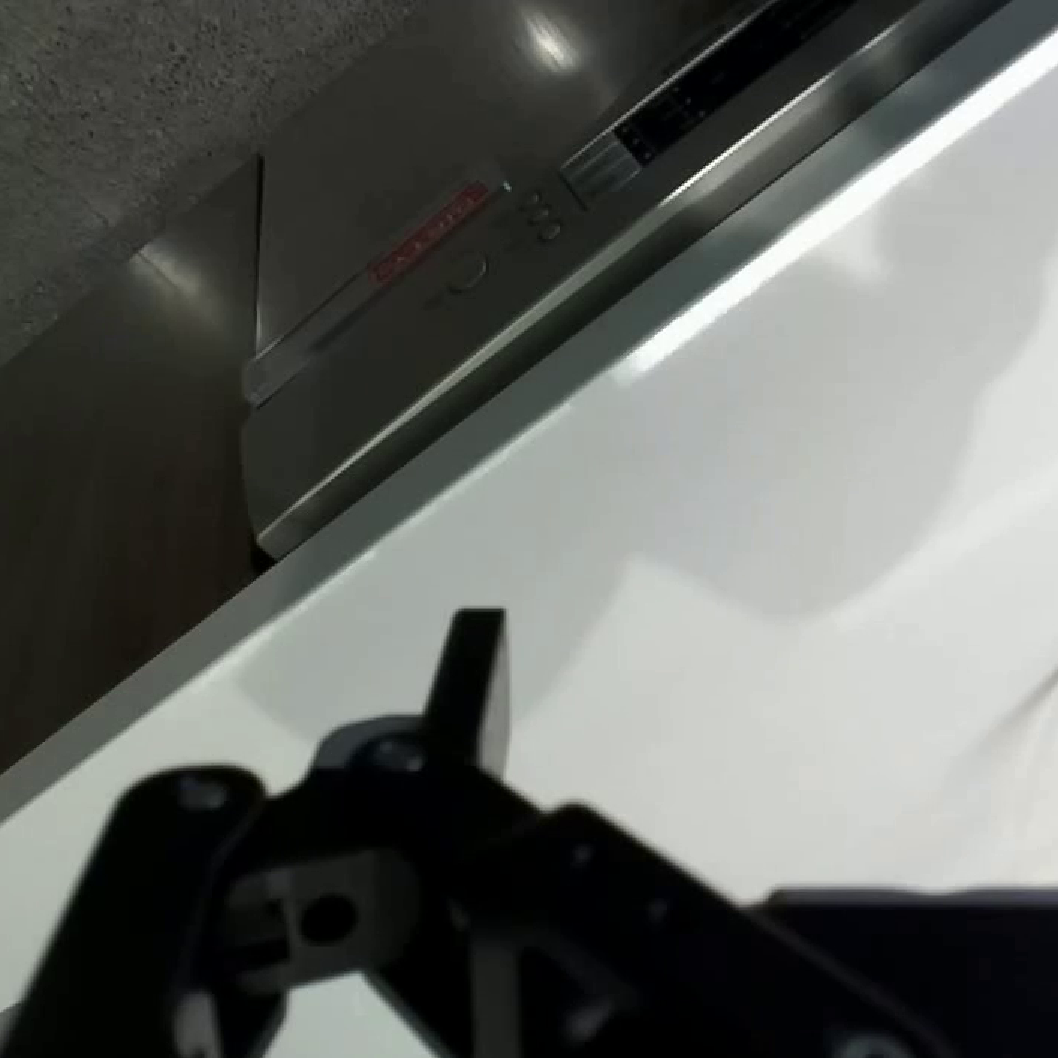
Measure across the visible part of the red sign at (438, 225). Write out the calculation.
Physical span: about 7.8 cm
Edge pixels: (373, 280), (487, 185)
Apparent span = sqrt((487 - 373)^2 + (280 - 185)^2) = 148 px
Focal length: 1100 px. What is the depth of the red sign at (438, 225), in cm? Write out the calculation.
Depth = focal length * physical span / apparent span = 1100 * 7.8 / 148 = 58.0 cm
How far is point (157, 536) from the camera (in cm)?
59.3
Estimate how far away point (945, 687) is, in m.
0.596
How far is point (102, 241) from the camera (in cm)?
118.9
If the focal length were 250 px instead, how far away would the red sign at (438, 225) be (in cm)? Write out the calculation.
Depth = focal length * physical span / apparent span = 250 * 7.8 / 148 = 13.2 cm
